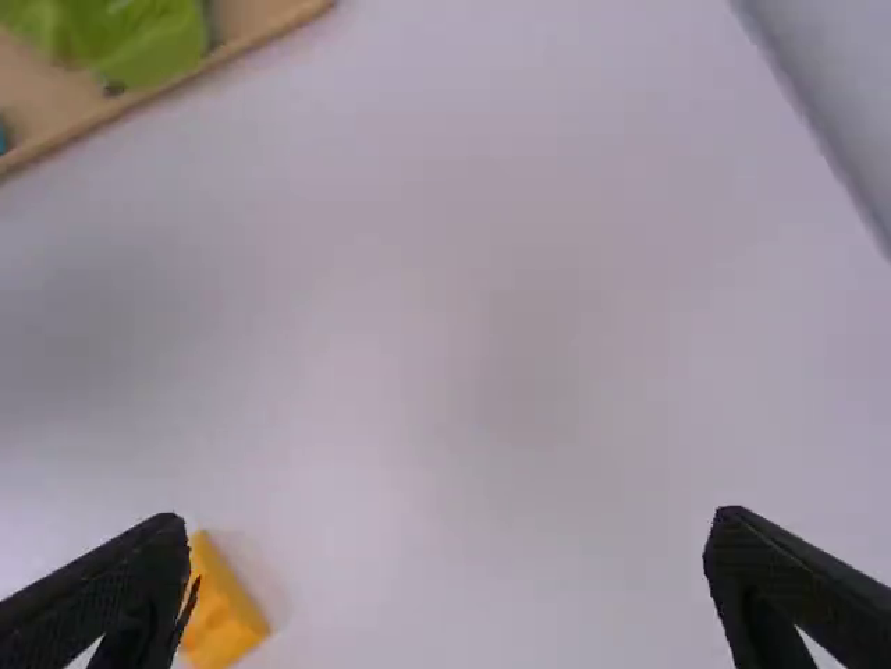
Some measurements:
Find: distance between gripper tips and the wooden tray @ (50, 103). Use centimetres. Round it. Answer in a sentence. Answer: Distance is 35 centimeters.
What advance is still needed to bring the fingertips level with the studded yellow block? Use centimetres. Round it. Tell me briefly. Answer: Still 10 centimeters.
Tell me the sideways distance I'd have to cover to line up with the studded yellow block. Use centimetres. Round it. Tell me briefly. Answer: Around 11 centimeters to the left.
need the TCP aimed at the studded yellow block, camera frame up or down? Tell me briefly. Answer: Looks like down.
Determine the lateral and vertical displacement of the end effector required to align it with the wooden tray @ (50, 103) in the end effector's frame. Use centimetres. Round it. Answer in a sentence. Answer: It's 23 centimeters to the left and 6 centimeters up.
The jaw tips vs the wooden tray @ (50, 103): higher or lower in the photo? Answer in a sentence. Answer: In the photo, the jaw tips appear lower than the wooden tray @ (50, 103).
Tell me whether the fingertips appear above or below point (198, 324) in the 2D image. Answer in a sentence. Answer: The fingertips appear below point (198, 324) in the 2D image.
